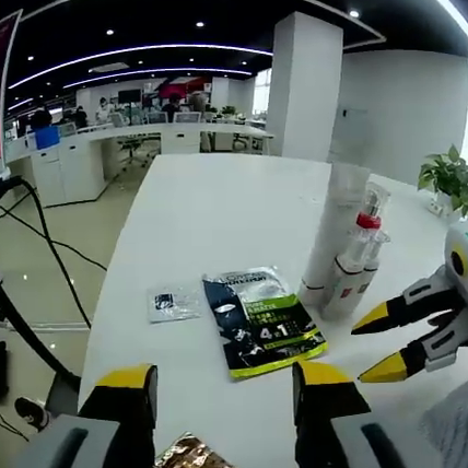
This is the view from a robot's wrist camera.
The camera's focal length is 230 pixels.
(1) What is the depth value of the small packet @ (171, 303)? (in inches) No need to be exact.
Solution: About 11 inches.
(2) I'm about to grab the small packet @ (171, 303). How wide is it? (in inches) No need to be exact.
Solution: About 3 inches.
